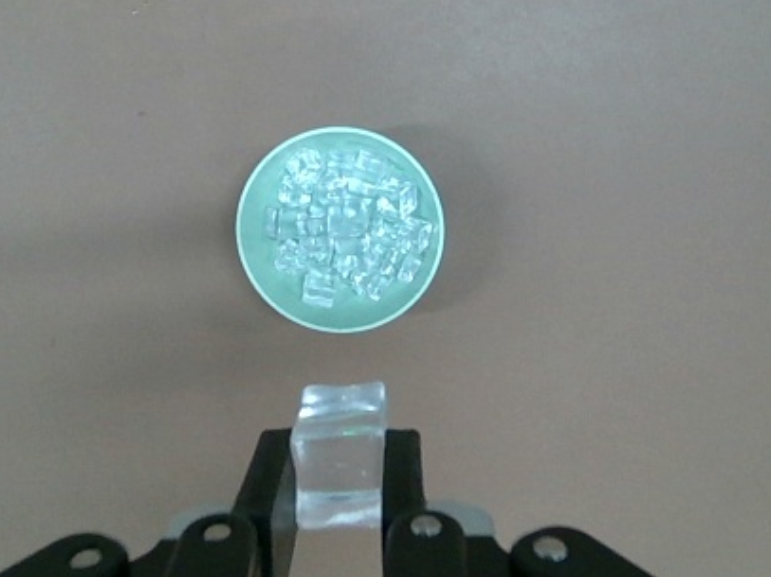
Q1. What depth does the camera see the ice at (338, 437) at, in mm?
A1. About 146 mm

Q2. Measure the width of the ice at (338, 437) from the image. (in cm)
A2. About 1.8 cm

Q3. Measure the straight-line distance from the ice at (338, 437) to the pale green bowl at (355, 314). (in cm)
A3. About 35.3 cm

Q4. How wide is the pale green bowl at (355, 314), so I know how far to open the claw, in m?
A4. About 0.136 m

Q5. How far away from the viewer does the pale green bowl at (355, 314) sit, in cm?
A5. About 49.8 cm

